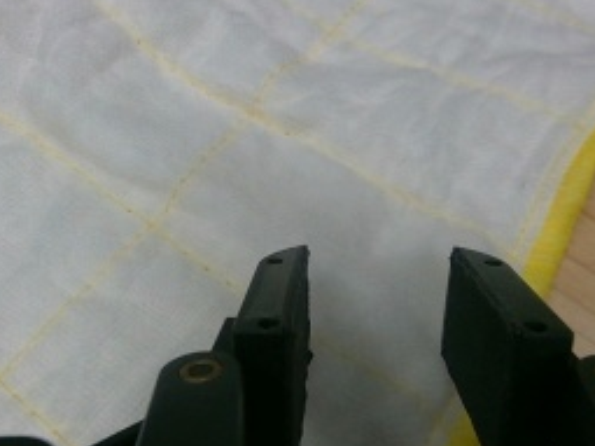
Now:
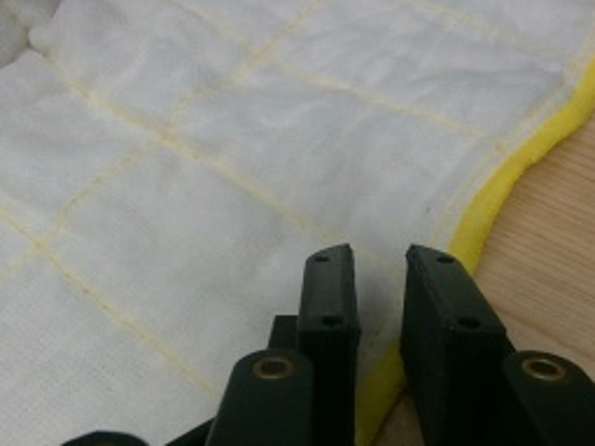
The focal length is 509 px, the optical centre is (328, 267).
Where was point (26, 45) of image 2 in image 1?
out of view
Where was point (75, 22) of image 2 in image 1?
out of view
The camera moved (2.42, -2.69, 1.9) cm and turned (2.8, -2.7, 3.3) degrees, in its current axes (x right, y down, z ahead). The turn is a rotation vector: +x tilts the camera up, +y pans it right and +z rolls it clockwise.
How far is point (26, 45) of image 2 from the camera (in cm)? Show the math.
Same point in image 1: out of view, so can't triangulate
Estimated depth ≈ 16.7 cm
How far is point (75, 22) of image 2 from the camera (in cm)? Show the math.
Same point in image 1: out of view, so can't triangulate
Estimated depth ≈ 17.2 cm
